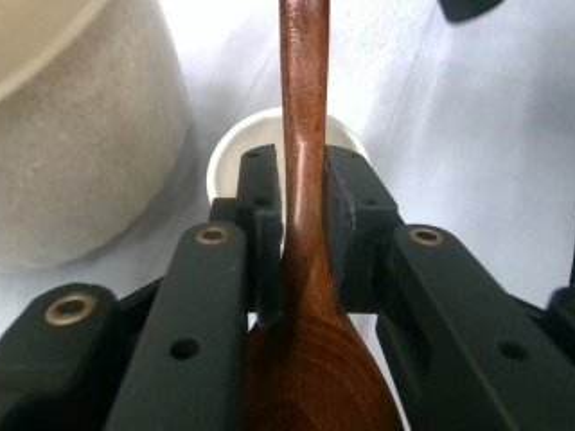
The distance from the camera to the point at (x=112, y=24) comes out to 12.8 cm.
The distance from the camera to the brown wooden spoon located at (x=304, y=180) comes out to 9.6 cm.
The distance from the camera to the point at (x=232, y=26) comes out to 28.0 cm.
The distance from the camera to the point at (x=87, y=259) comes out to 21.6 cm.
The distance from the camera to the point at (x=20, y=182) comes out to 13.2 cm.
The distance from the camera to the point at (x=33, y=142) comes out to 12.5 cm.
A string stretched from the point at (x=293, y=325) to the brown wooden spoon located at (x=304, y=180) would measure 3.5 cm.
